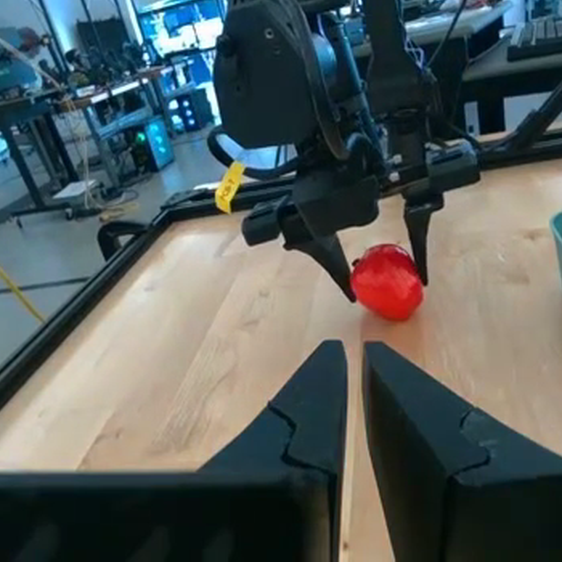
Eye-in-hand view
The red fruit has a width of 5.9 cm.
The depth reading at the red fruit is 41.0 cm.
